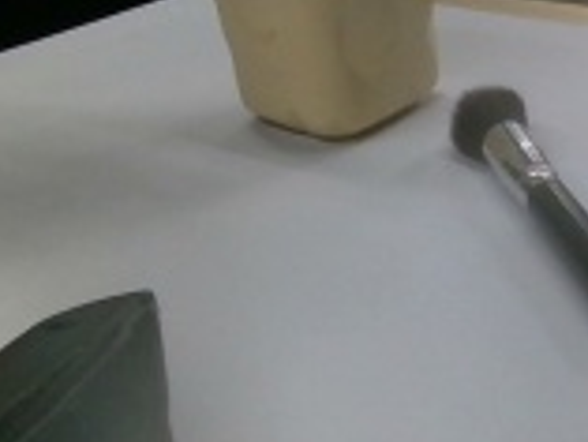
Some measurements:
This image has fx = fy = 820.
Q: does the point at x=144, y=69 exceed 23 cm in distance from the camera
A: Yes
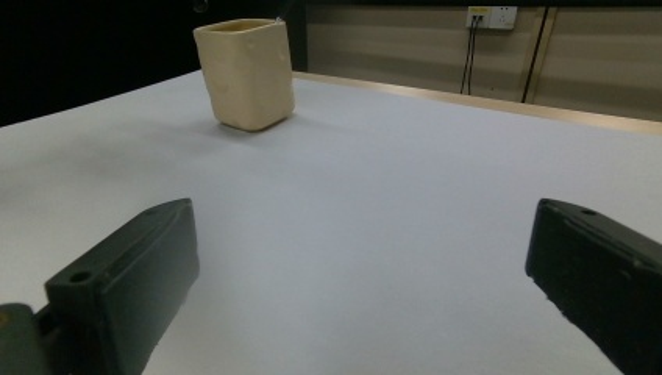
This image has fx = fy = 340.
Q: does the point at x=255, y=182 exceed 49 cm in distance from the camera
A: No
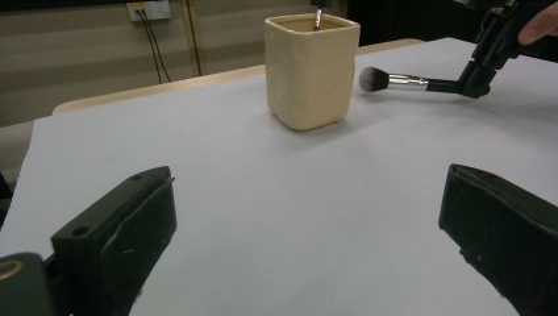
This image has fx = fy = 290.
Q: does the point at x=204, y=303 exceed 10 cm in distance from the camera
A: Yes
